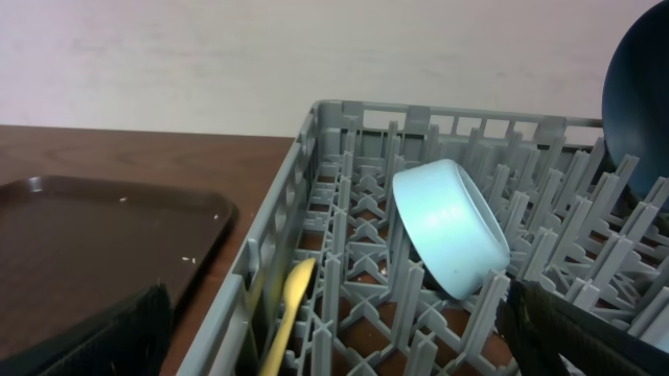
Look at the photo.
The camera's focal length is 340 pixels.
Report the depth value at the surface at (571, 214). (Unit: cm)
30.2 cm
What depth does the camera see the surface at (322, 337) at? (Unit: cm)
17.3 cm
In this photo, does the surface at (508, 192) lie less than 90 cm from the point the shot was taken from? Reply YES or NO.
YES
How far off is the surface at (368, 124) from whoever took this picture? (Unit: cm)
51.0 cm
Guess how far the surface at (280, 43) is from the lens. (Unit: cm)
52.7 cm
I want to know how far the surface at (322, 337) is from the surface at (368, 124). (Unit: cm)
38.3 cm
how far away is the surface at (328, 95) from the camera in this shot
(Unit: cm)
56.6 cm
